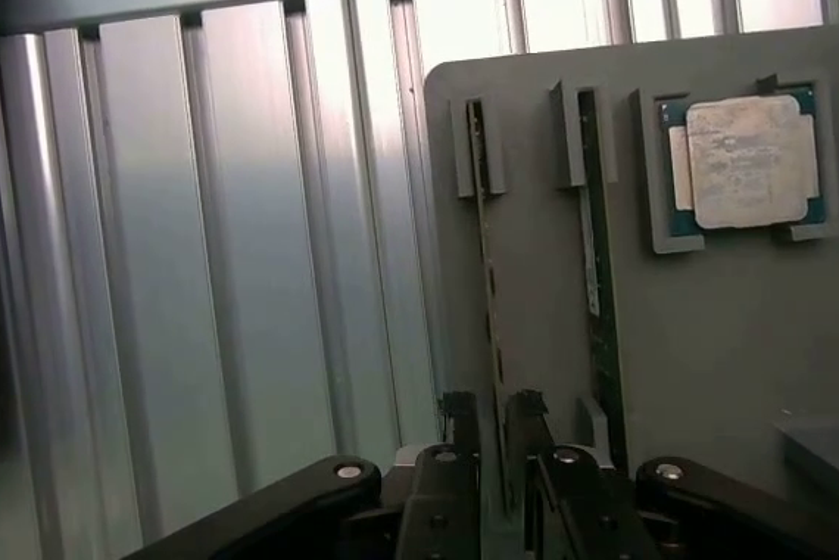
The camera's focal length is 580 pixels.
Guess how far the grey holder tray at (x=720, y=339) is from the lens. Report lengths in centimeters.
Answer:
Roughly 20.9 cm from the viewpoint.
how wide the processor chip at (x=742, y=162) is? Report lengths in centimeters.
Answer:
About 4.0 cm, judging by the image.
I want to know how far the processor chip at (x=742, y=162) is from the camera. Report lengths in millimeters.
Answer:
The depth is 194 mm.
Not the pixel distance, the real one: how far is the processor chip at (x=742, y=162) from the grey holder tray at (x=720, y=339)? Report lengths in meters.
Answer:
approx 0.064 m
